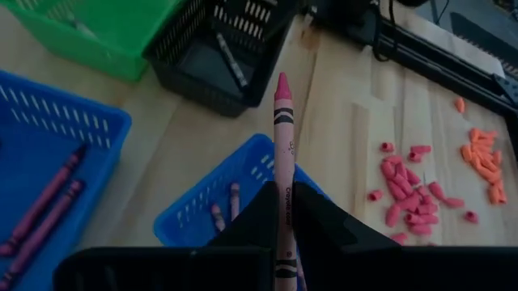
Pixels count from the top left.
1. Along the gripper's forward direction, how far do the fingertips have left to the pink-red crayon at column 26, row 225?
roughly 56 mm
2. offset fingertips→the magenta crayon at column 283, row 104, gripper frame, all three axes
left: 1 mm; up: 33 mm; forward: 16 mm
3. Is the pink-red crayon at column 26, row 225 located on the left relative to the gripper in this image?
yes
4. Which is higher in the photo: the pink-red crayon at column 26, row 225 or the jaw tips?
the jaw tips
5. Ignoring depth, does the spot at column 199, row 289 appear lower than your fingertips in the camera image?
yes
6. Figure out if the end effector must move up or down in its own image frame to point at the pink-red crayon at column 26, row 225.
down
